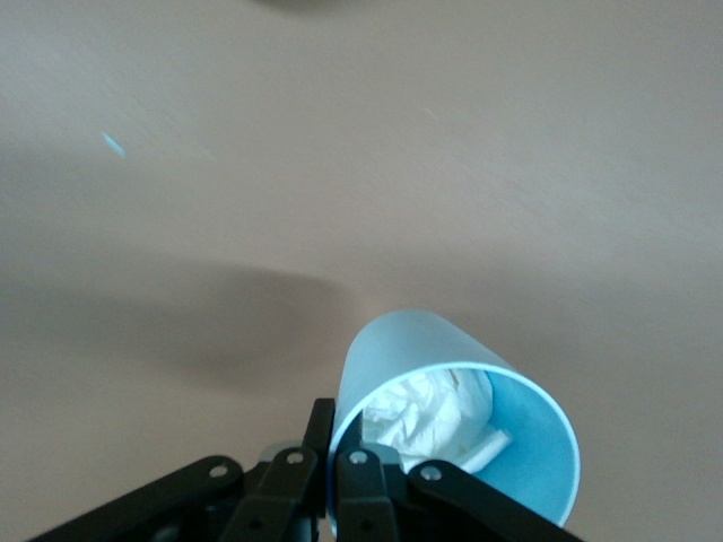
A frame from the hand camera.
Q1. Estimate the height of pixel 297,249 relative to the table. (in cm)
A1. 0.0 cm

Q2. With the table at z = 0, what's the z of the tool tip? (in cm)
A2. 12.7 cm

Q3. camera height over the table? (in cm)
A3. 27.4 cm

